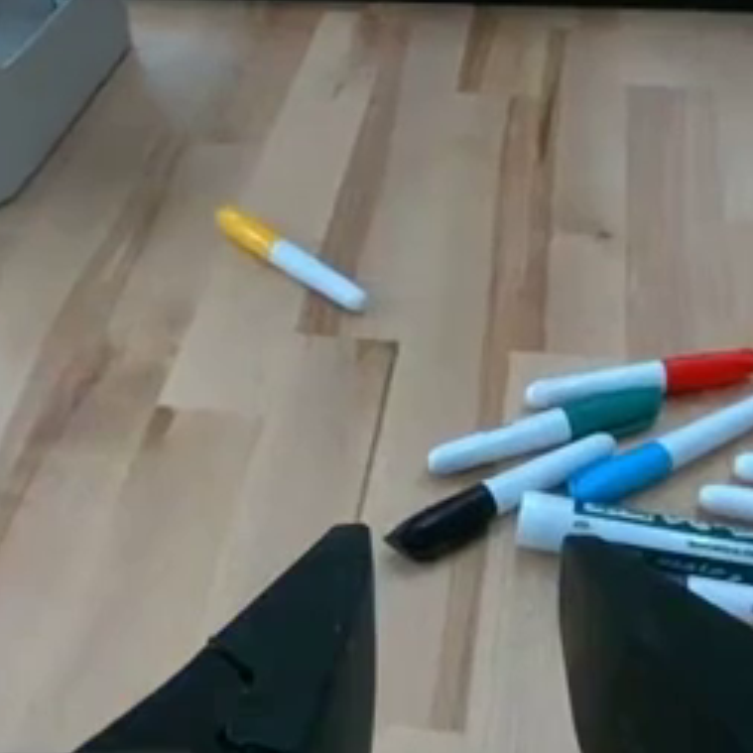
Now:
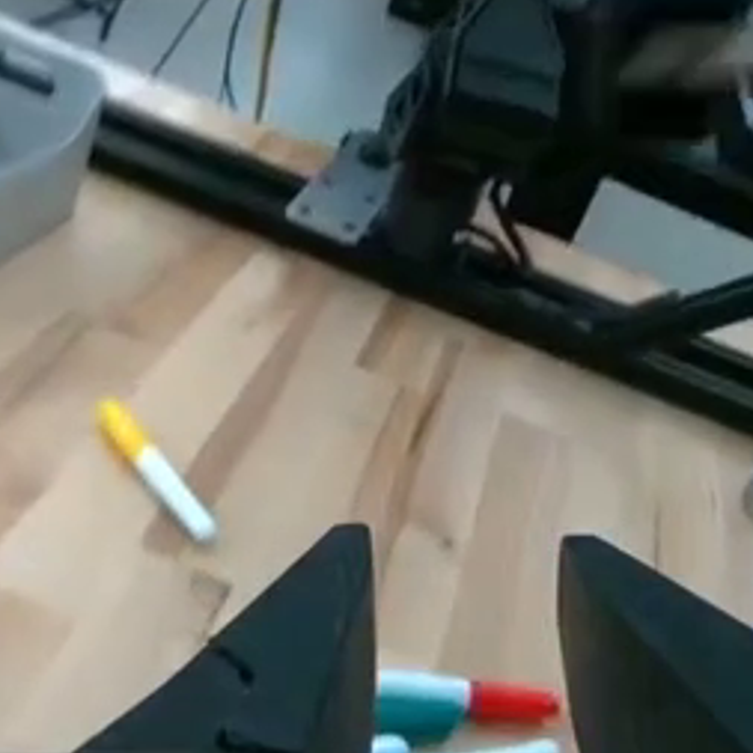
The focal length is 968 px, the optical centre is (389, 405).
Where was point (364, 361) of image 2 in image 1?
[465, 85]
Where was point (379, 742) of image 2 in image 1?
[584, 443]
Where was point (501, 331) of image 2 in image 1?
[599, 4]
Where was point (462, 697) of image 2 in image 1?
[658, 379]
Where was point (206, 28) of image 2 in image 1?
out of view
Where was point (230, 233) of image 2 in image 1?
[289, 6]
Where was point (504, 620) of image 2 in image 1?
[683, 293]
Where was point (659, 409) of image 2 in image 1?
out of view
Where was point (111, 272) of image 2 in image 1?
[188, 87]
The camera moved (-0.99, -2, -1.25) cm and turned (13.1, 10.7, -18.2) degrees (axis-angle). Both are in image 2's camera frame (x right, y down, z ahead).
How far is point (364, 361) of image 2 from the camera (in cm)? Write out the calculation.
In image 1: (465, 85)
Lens distortion: small
Without the rotation = (465, 85) rotated by (-13.1, -10.7, 18.2) degrees = (344, 324)
Shift in y = 324 - 361 = -37 px
Pixels from centre = 324 - 405 = -81 px
Depth = (focal length · move down - pixels from centre · move ahead) / shift = (968 · (-2) - (-81) · (-1.25)) / (-37) = (-1936 - 101.25) / (-37) = -2037.25 / (-37) = 55.1 cm
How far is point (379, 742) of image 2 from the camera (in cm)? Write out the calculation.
In image 1: (584, 443)
Lens distortion: small
Without the rotation = (584, 443) rotated by (-13.1, -10.7, 18.2) degrees = (349, 697)
Shift in y = 697 - 742 = -45 px
Pixels from centre = 697 - 405 = 292 px
Depth = (focal length · move down - pixels from centre · move ahead) / shift = (968 · (-2) - 292 · (-1.25)) / (-45) = (-1936 - (-365)) / (-45) = -1571 / (-45) = 34.9 cm
